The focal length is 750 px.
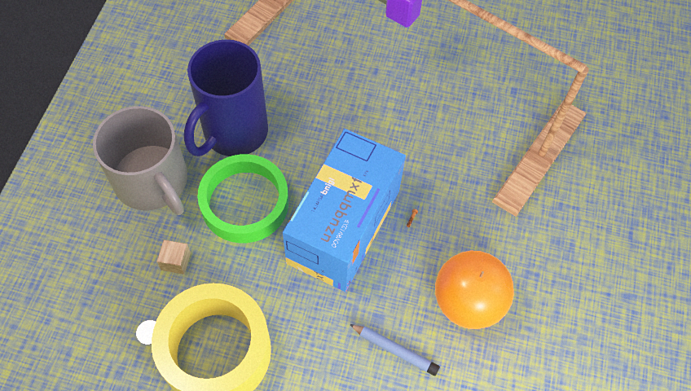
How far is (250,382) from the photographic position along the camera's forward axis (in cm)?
68.9

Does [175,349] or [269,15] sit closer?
[175,349]

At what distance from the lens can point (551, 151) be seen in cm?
83.4

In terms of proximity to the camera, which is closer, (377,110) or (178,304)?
(178,304)

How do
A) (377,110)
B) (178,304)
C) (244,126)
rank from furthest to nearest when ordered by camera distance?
1. (377,110)
2. (244,126)
3. (178,304)

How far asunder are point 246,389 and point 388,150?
26.8 centimetres

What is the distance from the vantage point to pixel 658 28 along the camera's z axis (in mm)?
936

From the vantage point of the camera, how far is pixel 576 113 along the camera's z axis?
85.9 centimetres

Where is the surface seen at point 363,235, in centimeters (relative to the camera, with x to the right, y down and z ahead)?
(1.7, 3.7, 70.9)

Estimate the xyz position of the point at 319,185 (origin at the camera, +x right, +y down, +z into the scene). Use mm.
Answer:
(-26, -10, 731)

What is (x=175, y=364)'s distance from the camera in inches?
26.69

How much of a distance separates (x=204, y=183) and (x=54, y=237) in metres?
0.166

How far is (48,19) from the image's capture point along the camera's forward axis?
5.975ft

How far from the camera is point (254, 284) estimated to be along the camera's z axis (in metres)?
0.766

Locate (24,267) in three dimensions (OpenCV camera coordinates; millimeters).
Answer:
(-329, 74, 768)

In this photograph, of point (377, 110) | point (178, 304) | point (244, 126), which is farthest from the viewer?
point (377, 110)

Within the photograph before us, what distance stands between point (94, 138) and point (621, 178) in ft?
1.854

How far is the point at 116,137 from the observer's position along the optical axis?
79.2 centimetres

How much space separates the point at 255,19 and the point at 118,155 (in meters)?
0.239

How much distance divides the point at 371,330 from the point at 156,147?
31.4cm

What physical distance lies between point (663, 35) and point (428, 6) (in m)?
0.294

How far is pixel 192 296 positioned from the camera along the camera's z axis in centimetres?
70.8

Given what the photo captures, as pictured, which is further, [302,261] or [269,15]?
[269,15]
